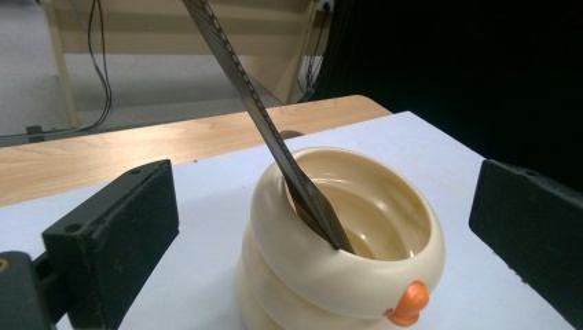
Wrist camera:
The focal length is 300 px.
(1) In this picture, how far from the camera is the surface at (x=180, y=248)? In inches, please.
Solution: ~8.5 in
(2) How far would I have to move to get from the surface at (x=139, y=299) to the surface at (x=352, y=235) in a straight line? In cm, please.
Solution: ~13.9 cm
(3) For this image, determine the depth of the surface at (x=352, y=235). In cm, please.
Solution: ~19.2 cm
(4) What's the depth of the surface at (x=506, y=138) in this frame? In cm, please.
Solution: ~100.4 cm
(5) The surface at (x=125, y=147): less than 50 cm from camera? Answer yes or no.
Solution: yes
